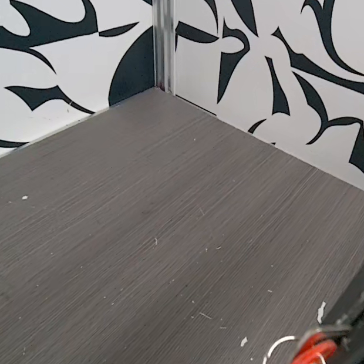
If you measured from the camera, how much farther would the spot at (108,94) be than the spot at (210,325) (inches)? Format: JSON
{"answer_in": 16.5}

Determine whether the spot at (331,72) or the spot at (215,98) is closer to the camera. Format: JSON
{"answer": "spot at (331,72)"}

If you stretched a string from the spot at (118,116) straight to the spot at (215,98), how long would it be (inches)? Format: JSON
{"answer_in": 8.7}

The spot at (305,272) or the spot at (118,116): which one is farther away from the camera? Format: JSON
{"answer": "spot at (118,116)"}

For this image, determine the depth of the spot at (316,357). Use inches. Format: JSON
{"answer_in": 4.0}

